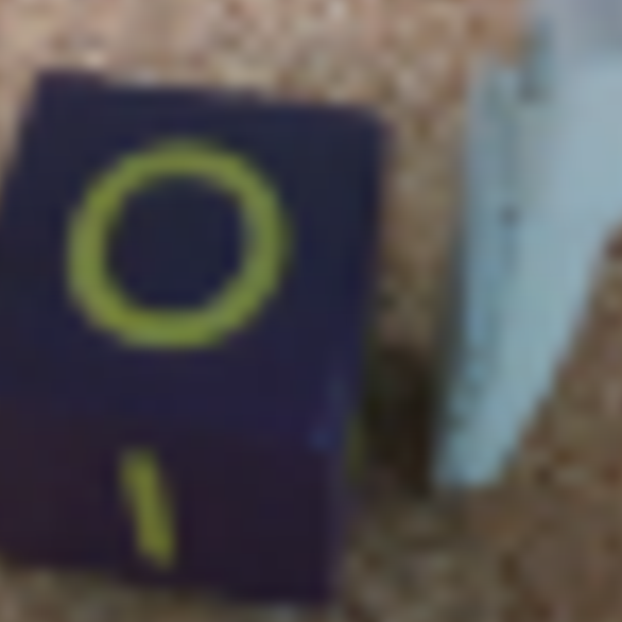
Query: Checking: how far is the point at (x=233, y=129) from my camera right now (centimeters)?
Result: About 16.1 centimeters
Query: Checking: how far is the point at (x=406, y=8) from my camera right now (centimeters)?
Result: About 21.6 centimeters
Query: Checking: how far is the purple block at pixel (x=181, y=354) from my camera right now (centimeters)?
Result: About 16.8 centimeters
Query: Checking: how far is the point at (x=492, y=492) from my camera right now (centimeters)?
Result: About 18.2 centimeters
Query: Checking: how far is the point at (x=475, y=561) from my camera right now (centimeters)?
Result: About 17.7 centimeters
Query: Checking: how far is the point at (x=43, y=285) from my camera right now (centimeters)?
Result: About 17.1 centimeters
